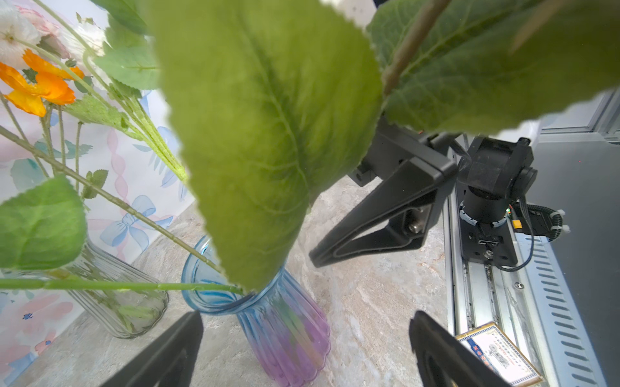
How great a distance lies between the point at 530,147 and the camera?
294 millimetres

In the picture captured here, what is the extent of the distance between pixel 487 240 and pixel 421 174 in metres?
0.36

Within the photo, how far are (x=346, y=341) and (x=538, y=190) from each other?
0.46 m

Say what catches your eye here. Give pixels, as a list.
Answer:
- blurred leaf [267, 134]

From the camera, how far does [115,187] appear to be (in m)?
0.55

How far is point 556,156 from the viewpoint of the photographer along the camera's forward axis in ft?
1.55

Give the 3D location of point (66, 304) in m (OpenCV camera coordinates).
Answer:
(-0.538, 0.225, 0.487)

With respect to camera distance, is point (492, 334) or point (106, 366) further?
point (106, 366)

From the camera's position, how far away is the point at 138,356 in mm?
67

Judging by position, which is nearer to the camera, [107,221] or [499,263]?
[499,263]

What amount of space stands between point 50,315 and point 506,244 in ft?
2.96

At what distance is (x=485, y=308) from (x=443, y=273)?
0.06 meters

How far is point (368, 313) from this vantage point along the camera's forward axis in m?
0.34

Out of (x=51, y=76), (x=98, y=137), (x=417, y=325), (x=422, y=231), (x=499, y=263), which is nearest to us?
(x=417, y=325)

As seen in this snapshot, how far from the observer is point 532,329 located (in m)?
0.28

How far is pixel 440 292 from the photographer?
33.4cm

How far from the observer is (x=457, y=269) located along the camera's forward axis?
0.35 meters

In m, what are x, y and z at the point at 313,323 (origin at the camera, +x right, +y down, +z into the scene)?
(0.010, 0.146, 0.269)
